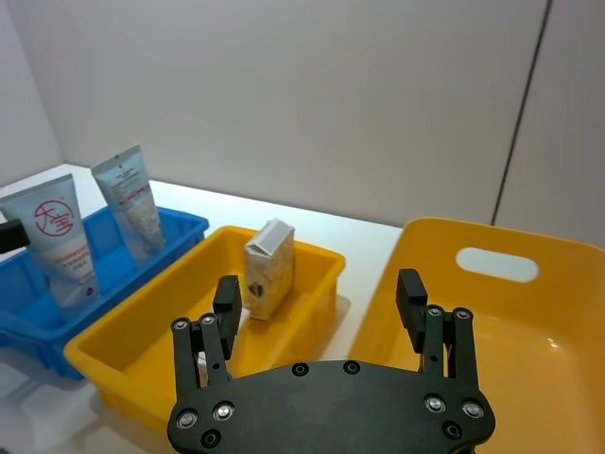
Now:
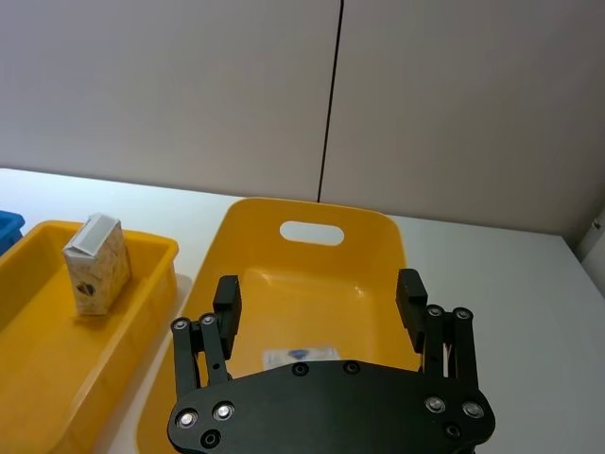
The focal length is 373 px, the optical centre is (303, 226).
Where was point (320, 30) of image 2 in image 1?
[517, 45]
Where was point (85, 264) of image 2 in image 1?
[262, 263]
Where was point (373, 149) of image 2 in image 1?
[569, 180]
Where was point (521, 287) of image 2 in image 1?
out of view
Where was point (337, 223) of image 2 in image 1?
[530, 255]
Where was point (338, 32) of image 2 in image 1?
[539, 45]
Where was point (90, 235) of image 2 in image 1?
[269, 236]
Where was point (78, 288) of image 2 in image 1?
[250, 287]
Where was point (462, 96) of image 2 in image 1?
out of view
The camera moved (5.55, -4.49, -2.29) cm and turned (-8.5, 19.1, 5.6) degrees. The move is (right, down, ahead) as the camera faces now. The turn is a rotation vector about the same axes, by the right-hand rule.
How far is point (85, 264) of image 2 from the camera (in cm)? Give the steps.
Match in image 1: (262, 263)
Lens distortion: small
Without the rotation = (262, 263) rotated by (8.5, -19.1, -5.6) degrees = (128, 219)
Disparity in y = 219 - 264 = -45 px
Pixels from centre = 219 - 226 = -7 px
Depth = (focal length · move down - pixels from centre · move ahead) / disparity = (373 · (-4.49) - (-7) · (-2.29)) / (-45) = (-1674.77 - 16.03) / (-45) = -1690.8 / (-45) = 37.6 cm
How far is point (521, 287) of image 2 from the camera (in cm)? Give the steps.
Match in image 1: out of view, so can't triangulate
Depth by eye ≈ 55.6 cm
